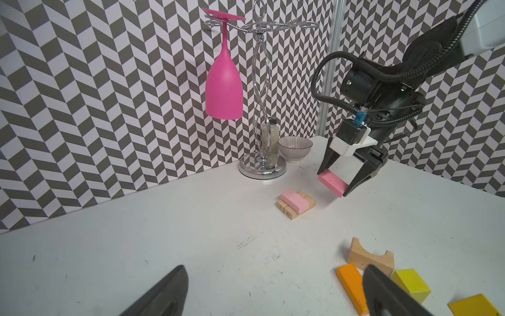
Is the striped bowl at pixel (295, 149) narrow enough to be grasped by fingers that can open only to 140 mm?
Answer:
yes
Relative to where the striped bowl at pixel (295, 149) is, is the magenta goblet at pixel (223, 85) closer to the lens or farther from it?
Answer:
closer
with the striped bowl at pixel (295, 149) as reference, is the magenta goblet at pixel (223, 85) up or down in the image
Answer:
up
